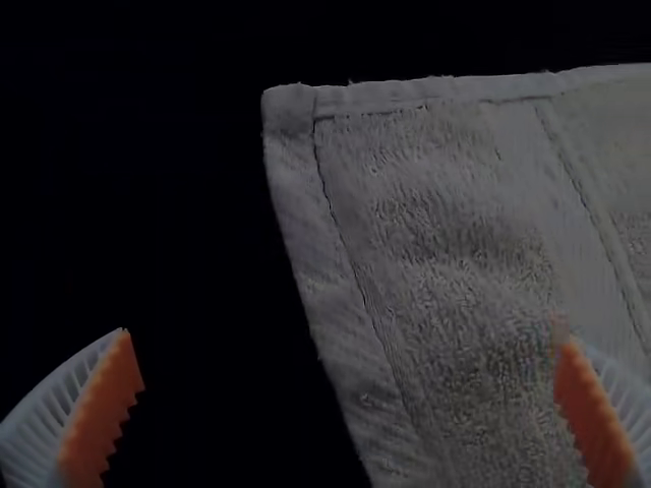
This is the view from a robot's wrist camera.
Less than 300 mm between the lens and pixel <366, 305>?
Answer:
yep
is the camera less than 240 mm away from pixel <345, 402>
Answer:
yep
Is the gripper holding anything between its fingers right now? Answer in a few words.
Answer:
No, nothing is gripped.
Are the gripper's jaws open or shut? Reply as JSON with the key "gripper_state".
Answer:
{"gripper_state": "open"}
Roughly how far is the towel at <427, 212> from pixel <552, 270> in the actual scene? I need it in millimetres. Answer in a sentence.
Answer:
They're about 37 mm apart.
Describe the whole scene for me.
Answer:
A pale grey towel with stitched hems lies against a very dark, almost black background, with one corner in view and the rest running off the right and bottom of the picture. Two gripper fingers with ridged orange pads and pale, ribbed backs come in from the lower left and lower right. The lighting is dim.
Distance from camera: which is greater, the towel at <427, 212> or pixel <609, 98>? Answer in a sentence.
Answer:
Pixel <609, 98> is further away.
